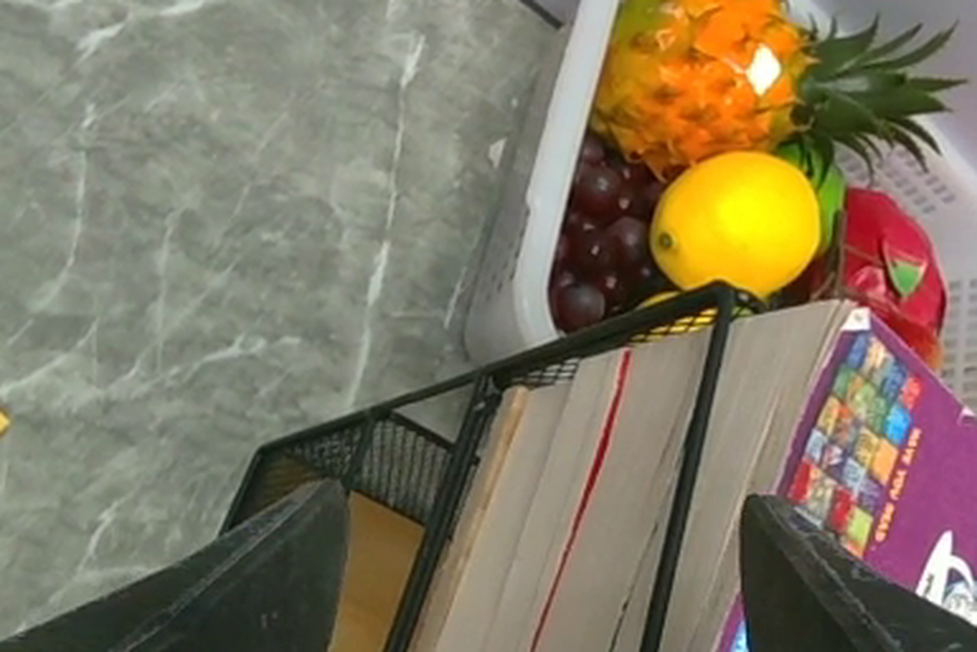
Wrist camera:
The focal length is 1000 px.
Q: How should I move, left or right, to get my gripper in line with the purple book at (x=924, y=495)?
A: right
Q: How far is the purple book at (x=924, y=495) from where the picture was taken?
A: roughly 21.6 centimetres
